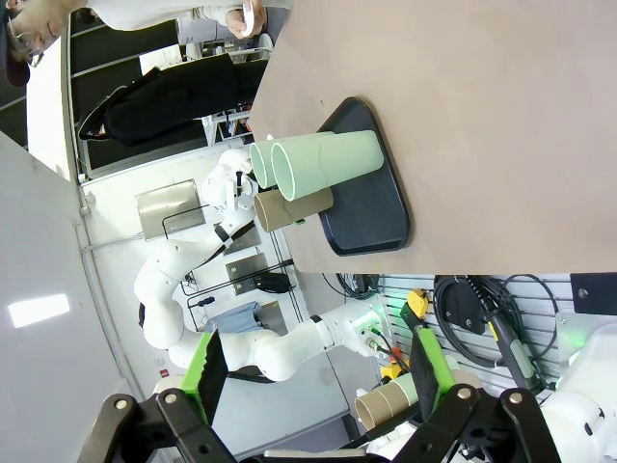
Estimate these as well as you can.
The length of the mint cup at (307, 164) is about 0.17 meters.
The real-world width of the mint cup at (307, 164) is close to 0.07 meters.
